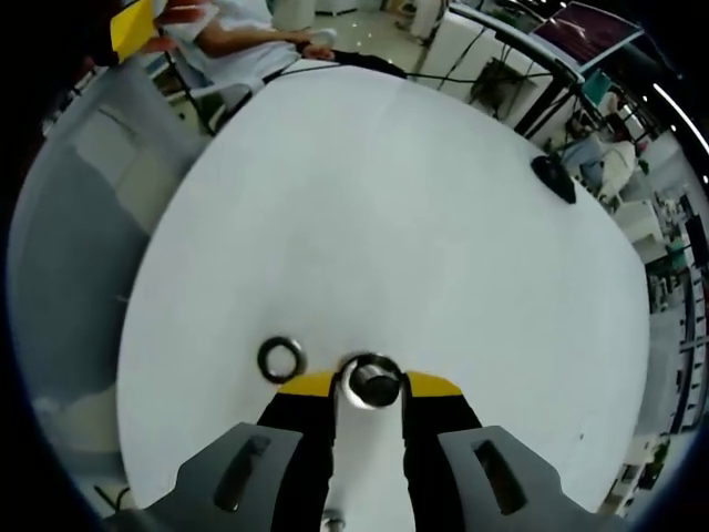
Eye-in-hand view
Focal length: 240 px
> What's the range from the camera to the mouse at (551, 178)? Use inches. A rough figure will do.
10
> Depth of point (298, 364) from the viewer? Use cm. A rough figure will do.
15
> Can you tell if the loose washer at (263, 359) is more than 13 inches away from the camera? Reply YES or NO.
NO
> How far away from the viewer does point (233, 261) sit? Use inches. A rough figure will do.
7
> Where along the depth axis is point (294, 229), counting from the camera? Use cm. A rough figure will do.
18
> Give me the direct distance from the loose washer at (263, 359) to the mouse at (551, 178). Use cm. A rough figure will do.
43
